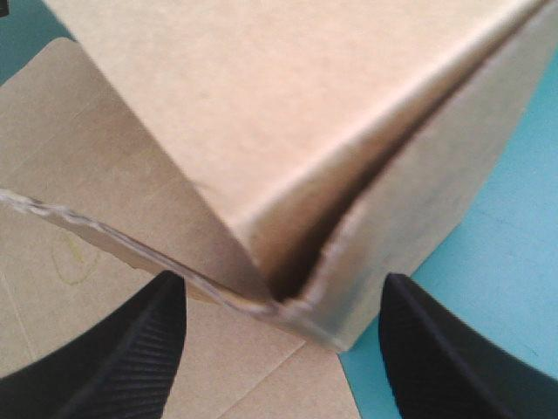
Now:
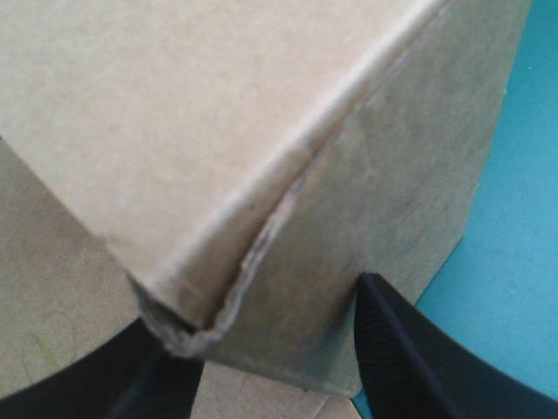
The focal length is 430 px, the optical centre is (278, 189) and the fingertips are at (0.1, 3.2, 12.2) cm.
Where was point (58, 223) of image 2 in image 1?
[93, 138]
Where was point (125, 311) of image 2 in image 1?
[148, 228]
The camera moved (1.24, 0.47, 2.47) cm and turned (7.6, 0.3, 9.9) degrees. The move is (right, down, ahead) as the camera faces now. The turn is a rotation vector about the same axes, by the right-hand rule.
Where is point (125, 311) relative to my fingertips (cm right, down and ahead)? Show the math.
Match in image 1: (148, 228)
Lens distortion: small
Corrected for the turn = (148, 228) rotated by (-7.6, -0.3, -9.9) degrees = (156, 309)
Parallax in x = 156 − 125 = 31 px
Pixels from centre = 156 − 278 = -122 px
Depth = (focal length × move right − pixels from centre × move ahead) ÷ parallax = (430 × 1.24 − (-122) × 2.47) ÷ 31 = (533.2 − (-301.34)) ÷ 31 = 834.54 ÷ 31 = 26.9 cm
Right of the camera ≈ -9.4 cm
Down from the camera ≈ 7.6 cm
From the fingertips = (right, down, depth) − fingertips = (-9.4, 7.6, 26.9) − (0.1, 3.2, 12.2) = (-9.5, 4.4, 14.7) cm
Between the fingers? no
